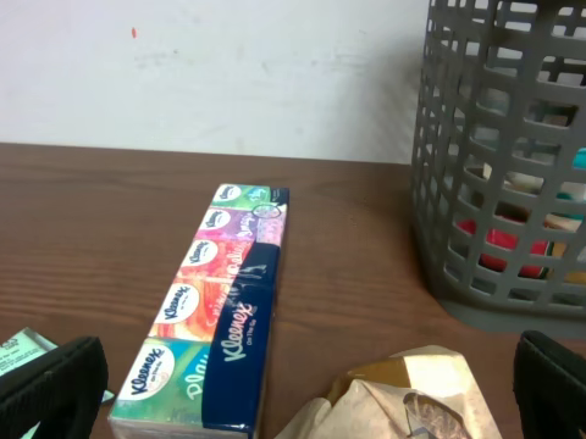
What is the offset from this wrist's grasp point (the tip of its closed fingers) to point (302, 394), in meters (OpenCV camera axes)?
(0.007, 0.087, 0.176)

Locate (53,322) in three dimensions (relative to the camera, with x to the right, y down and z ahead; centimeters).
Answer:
(-19.0, 8.2, 31.1)

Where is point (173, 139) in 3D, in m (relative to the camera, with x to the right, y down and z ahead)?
(-0.181, -0.122, 0.603)

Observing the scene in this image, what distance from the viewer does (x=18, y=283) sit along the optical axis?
34.6cm

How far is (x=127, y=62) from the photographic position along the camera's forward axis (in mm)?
546

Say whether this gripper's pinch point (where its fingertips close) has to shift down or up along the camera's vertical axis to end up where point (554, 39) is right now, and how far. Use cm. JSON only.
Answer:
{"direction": "up", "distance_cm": 12.6}

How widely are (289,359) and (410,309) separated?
12.1cm

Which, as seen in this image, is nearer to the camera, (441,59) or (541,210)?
(541,210)

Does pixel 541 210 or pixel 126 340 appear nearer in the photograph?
pixel 541 210

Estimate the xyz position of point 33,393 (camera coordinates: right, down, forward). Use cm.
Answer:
(-4.3, 2.9, 6.5)

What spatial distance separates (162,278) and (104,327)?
6.8cm

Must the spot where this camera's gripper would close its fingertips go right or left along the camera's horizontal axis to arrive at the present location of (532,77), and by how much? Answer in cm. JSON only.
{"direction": "right", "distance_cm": 13.1}

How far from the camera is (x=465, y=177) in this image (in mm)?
273

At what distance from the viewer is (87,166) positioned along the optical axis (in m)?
0.55

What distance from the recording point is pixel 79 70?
0.55m

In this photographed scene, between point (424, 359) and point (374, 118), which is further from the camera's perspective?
point (374, 118)

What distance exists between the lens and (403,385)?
25.2cm

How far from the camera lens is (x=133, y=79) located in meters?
0.56

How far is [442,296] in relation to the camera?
1.139 feet

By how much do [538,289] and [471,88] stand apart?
15.7 cm

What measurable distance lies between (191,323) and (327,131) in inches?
16.36

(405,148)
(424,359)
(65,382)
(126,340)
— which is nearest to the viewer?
(65,382)

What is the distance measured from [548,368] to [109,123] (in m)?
0.63

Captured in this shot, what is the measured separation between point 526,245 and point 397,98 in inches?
14.05

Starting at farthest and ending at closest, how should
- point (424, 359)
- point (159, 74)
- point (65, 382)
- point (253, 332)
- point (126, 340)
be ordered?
point (159, 74) > point (126, 340) > point (424, 359) > point (253, 332) > point (65, 382)

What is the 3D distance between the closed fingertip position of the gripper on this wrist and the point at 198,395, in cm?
13.7

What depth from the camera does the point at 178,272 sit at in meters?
0.29
